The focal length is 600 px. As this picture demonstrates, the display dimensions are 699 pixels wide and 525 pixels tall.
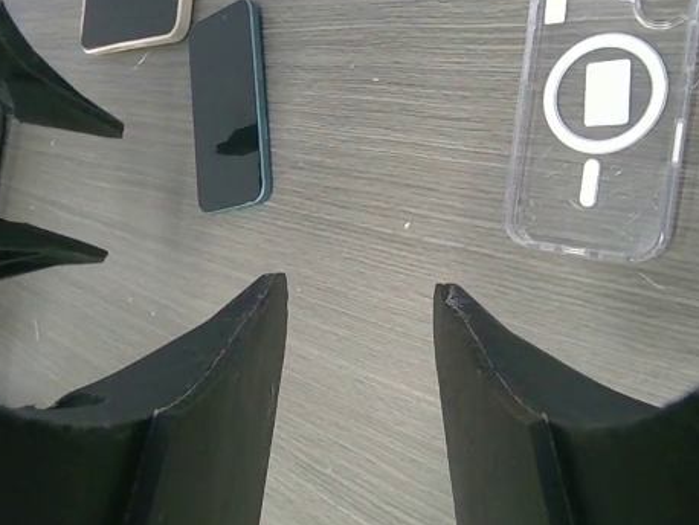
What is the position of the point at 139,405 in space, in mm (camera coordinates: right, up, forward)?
(-25, -17, 73)

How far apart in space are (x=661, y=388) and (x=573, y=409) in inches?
8.65

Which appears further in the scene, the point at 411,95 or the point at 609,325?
the point at 411,95

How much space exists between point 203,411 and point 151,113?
1.509ft

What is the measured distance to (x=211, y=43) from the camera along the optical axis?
436mm

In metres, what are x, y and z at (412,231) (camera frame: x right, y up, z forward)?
(0.036, 0.018, 0.335)

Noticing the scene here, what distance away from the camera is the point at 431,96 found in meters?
0.327

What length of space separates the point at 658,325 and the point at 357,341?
0.544ft

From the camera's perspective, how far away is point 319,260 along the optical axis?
14.86 inches

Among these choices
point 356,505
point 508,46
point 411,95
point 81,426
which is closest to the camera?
point 81,426

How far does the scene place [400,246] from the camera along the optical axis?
1.115 ft

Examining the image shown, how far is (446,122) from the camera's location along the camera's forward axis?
0.322 m

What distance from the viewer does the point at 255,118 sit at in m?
0.405

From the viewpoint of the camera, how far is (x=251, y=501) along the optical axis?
0.112 m

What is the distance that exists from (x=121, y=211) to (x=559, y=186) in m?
0.379

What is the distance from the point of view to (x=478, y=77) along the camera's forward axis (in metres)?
0.309

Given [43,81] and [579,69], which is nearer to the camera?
[579,69]
